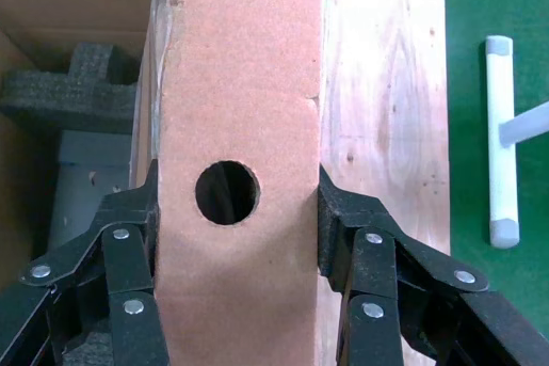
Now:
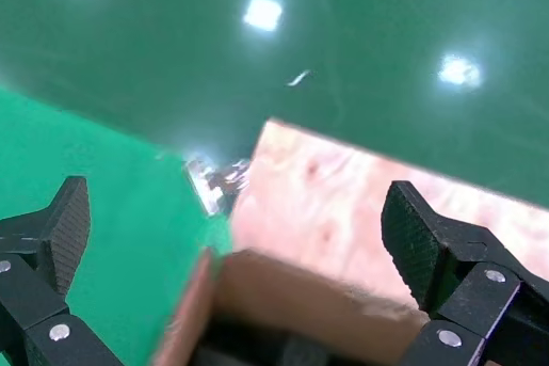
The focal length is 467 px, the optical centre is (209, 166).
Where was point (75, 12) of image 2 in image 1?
out of view
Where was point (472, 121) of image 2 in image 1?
out of view
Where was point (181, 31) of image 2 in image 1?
out of view
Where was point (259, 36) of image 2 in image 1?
out of view
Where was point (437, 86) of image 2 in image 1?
out of view
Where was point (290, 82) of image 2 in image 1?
out of view
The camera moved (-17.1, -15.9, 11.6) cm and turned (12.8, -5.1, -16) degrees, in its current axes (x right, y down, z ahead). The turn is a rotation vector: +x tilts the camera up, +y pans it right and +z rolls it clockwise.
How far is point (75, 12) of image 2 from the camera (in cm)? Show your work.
Same point in image 1: out of view, so can't triangulate
Depth by eye ≈ 63.0 cm
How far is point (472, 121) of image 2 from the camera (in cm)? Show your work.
Same point in image 1: out of view, so can't triangulate
Depth by eye ≈ 55.0 cm
